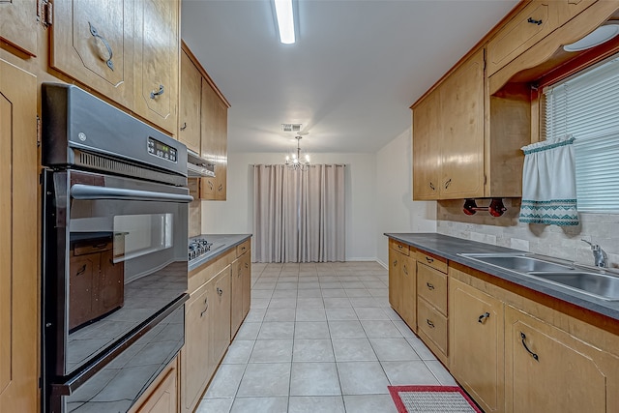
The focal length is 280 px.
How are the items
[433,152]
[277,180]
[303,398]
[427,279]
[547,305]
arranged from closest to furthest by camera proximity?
1. [547,305]
2. [303,398]
3. [427,279]
4. [433,152]
5. [277,180]

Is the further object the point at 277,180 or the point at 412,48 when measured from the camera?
the point at 277,180

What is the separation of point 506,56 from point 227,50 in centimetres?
201

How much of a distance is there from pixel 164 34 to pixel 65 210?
954 millimetres

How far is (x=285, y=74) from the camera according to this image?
2555 mm

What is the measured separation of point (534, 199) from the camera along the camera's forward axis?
1.91m

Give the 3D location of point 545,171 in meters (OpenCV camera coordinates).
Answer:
(1.59, -0.23, 1.86)

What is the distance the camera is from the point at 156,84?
44.7 inches

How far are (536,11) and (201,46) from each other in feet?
7.29

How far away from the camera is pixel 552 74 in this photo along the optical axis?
191 centimetres

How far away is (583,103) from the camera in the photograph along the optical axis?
1769 millimetres

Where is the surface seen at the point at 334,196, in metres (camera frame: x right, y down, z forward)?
(0.55, -0.22, 6.17)

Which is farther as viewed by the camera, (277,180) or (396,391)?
(277,180)

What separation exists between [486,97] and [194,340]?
2.61m

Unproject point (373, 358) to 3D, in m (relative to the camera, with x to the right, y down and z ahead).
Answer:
(0.54, 1.28, 2.32)

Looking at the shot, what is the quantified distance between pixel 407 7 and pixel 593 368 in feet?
6.58

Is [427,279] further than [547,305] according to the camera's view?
Yes

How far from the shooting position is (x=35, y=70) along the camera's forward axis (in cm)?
63

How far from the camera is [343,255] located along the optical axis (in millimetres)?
6164

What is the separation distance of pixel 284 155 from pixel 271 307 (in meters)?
3.60

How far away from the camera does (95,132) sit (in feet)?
2.33

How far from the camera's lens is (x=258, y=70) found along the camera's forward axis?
2475mm

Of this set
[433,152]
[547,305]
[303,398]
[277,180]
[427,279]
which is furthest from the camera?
[277,180]
